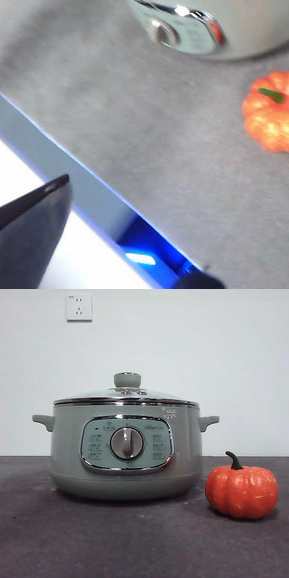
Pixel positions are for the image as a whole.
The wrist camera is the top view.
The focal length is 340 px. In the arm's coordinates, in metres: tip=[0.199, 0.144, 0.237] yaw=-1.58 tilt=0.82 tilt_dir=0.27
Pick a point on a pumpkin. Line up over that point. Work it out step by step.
Pumpkin: pixel (286, 111)
Going straight down, the gripper lands at: (254, 235)
Gap right in the image ≈ 0.042 m
Gap up in the image ≈ 0.102 m
Image right, in the arm's axes = (cos(yaw), sin(yaw)) = (cos(-1.58), sin(-1.58)) = (-0.009, -1.000)
Image up, in the arm's axes = (-sin(yaw), cos(yaw)) = (1.000, -0.009)
Move = gap right × image right + gap up × image up = 0.042 × (-0.009, -1.000) + 0.102 × (1.000, -0.009) = (0.102, -0.043) m
New position = tip + move = (0.199, 0.144) + (0.102, -0.043) = (0.301, 0.101) m
Length of the move = √(0.102² + (-0.043)²) = 0.111 m
Already lined up (within 0.02 m)? 0.111 ≥ 0.02, so no
